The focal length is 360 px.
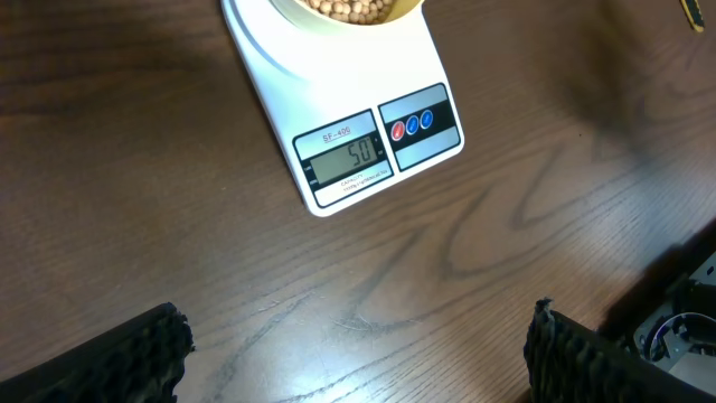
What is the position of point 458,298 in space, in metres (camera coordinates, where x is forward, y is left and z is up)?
(0.326, -0.086, -0.087)

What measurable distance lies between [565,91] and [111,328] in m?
0.46

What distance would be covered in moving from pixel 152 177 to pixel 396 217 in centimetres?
18.3

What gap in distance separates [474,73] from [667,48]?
0.32 meters

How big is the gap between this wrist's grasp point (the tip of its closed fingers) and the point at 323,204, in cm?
17.6

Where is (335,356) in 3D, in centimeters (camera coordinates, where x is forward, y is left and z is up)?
(28.1, 2.1, -12.0)

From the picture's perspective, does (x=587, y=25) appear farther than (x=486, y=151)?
Yes

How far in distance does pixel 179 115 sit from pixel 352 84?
0.406 feet

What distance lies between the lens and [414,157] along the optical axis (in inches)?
11.69

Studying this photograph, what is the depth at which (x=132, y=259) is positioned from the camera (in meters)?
0.23

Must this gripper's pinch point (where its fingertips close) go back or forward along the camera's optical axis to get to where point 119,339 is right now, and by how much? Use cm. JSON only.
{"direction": "back", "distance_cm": 2.3}

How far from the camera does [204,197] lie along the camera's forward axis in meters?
0.25

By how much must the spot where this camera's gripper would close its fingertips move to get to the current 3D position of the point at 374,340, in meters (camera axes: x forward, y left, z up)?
(0.198, -0.011, -0.079)

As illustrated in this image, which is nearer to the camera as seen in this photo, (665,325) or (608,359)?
(608,359)

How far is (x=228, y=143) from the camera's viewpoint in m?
0.26

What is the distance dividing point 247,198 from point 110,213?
8.5 centimetres

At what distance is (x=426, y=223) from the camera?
1.041 ft

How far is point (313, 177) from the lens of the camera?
0.861ft

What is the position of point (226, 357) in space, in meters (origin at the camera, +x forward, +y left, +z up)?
(0.251, 0.094, -0.108)

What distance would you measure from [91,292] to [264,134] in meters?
0.15

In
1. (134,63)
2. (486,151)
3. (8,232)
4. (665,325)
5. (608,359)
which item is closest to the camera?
(608,359)

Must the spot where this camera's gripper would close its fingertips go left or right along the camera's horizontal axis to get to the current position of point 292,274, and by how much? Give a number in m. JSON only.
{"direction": "left", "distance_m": 0.051}

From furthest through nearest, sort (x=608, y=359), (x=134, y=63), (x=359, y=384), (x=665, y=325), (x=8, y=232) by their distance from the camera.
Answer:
(x=665, y=325) > (x=359, y=384) > (x=134, y=63) > (x=8, y=232) > (x=608, y=359)

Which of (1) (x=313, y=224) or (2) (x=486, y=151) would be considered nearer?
(1) (x=313, y=224)

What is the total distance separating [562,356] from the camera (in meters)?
0.09

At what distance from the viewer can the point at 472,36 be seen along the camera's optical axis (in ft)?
1.14

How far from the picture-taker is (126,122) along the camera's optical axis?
0.24 m
